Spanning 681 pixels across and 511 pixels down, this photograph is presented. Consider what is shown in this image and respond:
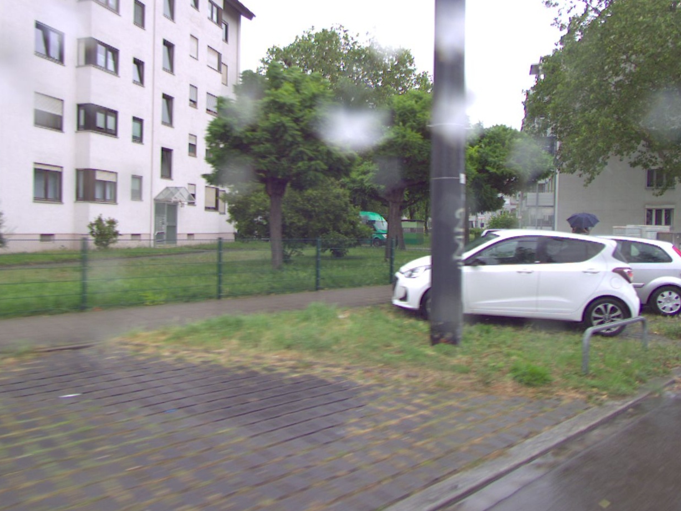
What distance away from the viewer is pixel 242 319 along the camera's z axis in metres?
7.02

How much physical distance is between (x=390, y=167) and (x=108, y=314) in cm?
971

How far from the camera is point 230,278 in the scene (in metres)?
12.0

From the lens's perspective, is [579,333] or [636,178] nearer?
[579,333]

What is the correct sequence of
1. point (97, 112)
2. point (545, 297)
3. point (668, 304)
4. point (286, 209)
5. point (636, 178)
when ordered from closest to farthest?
1. point (545, 297)
2. point (668, 304)
3. point (286, 209)
4. point (97, 112)
5. point (636, 178)

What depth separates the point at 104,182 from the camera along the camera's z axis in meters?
23.8

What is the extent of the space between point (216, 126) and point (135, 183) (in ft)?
54.5

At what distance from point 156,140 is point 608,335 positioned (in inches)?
947

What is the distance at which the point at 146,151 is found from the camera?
1043 inches

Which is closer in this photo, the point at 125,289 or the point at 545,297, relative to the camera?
the point at 545,297

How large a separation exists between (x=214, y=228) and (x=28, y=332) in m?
27.7

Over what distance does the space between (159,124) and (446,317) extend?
2429 centimetres

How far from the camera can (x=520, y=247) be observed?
878 cm

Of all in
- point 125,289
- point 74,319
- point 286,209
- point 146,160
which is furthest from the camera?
point 146,160

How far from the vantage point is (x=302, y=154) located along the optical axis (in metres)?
11.7

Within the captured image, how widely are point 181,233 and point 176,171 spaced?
131 inches

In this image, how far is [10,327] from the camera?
662cm

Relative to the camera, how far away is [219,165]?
12.8 meters

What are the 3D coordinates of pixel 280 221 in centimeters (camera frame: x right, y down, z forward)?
(-151, -82, 1349)

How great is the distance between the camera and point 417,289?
29.1 feet

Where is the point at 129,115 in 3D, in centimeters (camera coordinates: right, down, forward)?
(-1005, -642, 2512)

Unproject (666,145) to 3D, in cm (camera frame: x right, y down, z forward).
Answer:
(1971, -653, 3561)

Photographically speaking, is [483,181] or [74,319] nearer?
[74,319]
